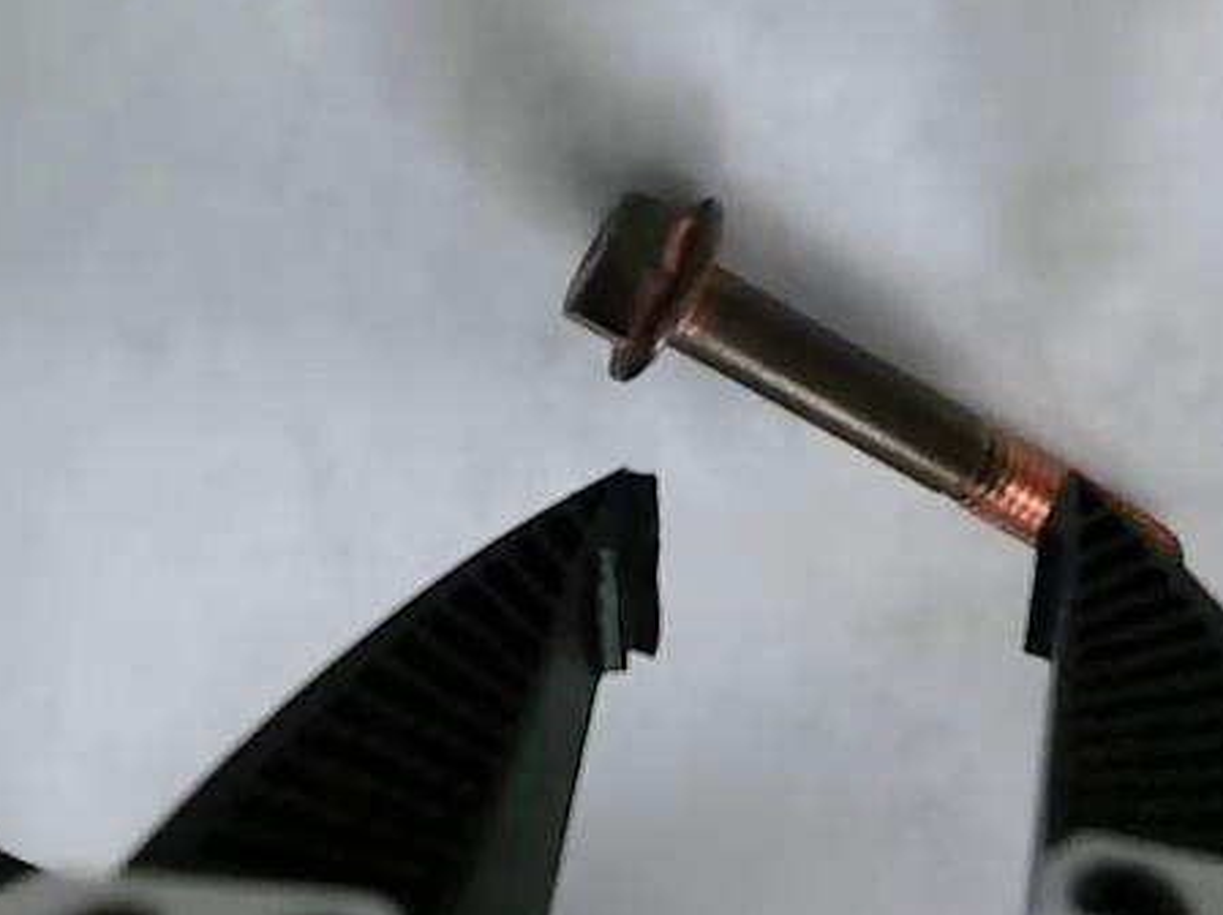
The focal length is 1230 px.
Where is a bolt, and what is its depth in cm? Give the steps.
Location: (802, 368)
Edge pixels: (583, 257), (990, 419)
Apparent size = sqrt((990 - 583)^2 + (419 - 257)^2) = 438 px
Physical size ≈ 5.0 cm
Distance from the camera = focal length * physical size / apparent size = 1230 * 5.0 / 438 = 14.0 cm
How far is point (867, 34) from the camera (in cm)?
12.7
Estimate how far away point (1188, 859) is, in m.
0.076
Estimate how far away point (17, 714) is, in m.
0.194
